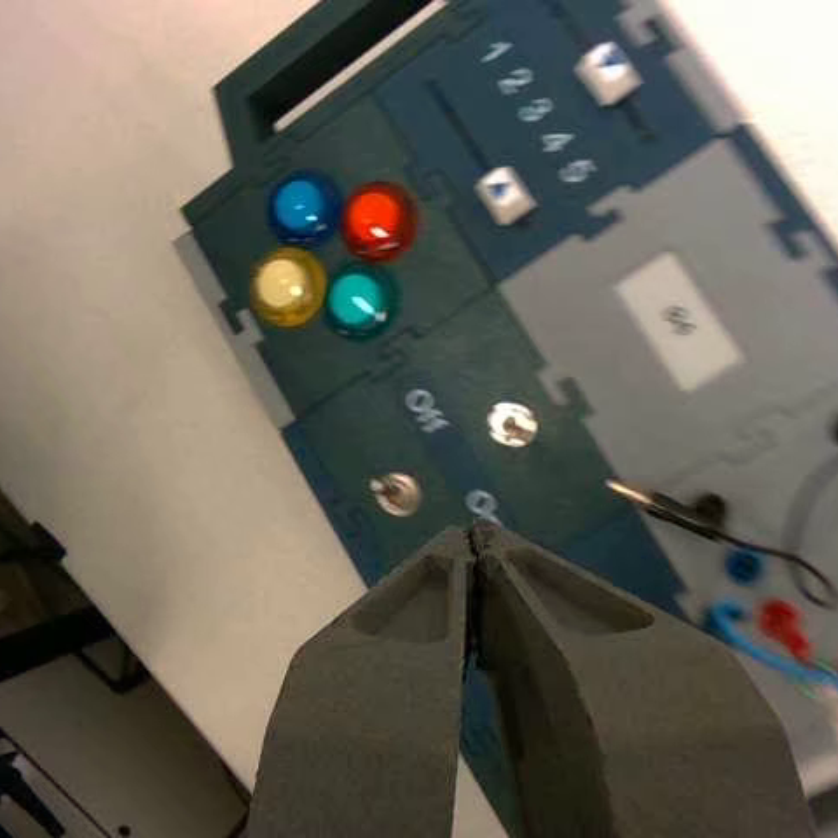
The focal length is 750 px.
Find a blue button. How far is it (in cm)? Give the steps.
Pixel: (304, 205)
Edge pixels: (269, 207), (341, 207)
Size in the image = 341 - 269 = 72 px
Real size ≈ 3.0 cm
Depth = focal length * real size / size in the image = 750 * 3.0 / 72 = 31.2 cm
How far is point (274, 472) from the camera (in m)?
0.409
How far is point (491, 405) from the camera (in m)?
0.293
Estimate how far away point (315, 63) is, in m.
0.326
